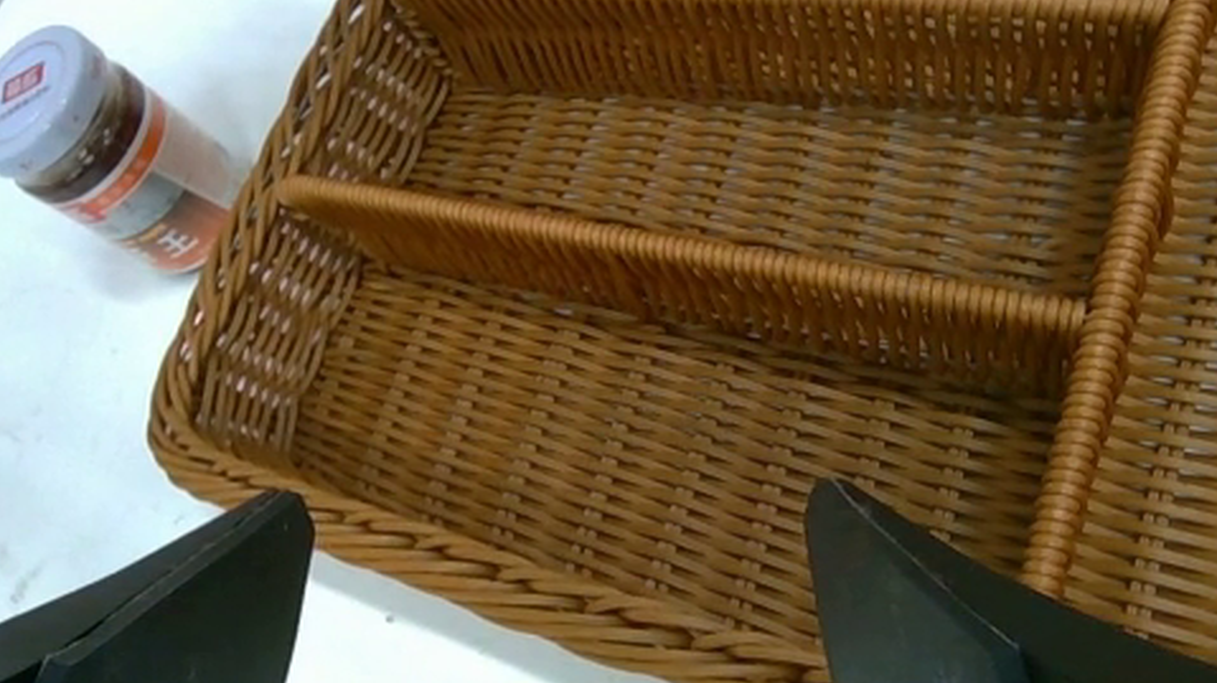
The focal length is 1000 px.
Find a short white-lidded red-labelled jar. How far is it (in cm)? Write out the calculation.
Pixel: (62, 118)
Edges: (67, 213), (144, 88)
Size in pixels = √((144 − 67)² + (213 − 88)²) = 147 px
Actual size ≈ 5.7 cm
Distance = focal length × actual size ÷ size in pixels = 1000 × 5.7 ÷ 147 = 38.8 cm
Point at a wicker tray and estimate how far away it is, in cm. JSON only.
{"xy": [598, 262], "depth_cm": 28.8}
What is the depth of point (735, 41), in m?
0.31
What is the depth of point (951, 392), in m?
0.28
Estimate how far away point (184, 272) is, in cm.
43.5
